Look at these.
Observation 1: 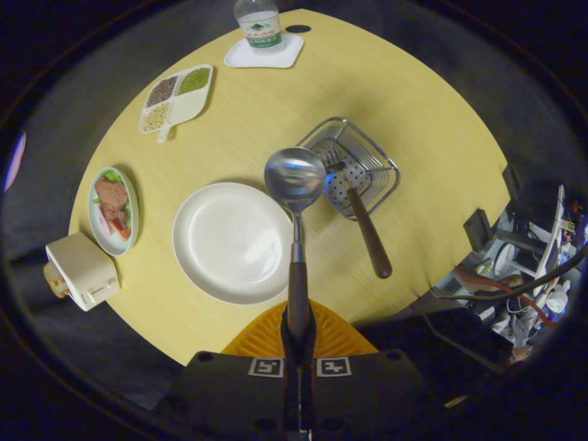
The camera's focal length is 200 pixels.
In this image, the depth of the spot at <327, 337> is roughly 3.4 in.
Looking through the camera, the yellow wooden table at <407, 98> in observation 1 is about 9.2 in away.
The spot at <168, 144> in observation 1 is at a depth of 11.0 in.
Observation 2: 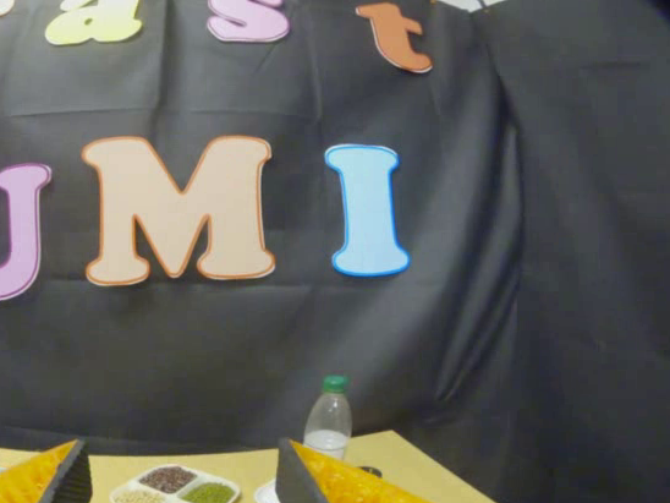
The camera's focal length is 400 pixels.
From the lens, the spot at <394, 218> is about 33.6 in away.
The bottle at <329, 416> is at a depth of 19.3 in.
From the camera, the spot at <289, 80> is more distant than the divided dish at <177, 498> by 14.9 in.
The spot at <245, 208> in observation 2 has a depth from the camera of 28.8 in.
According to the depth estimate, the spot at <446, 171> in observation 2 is 36.4 in from the camera.
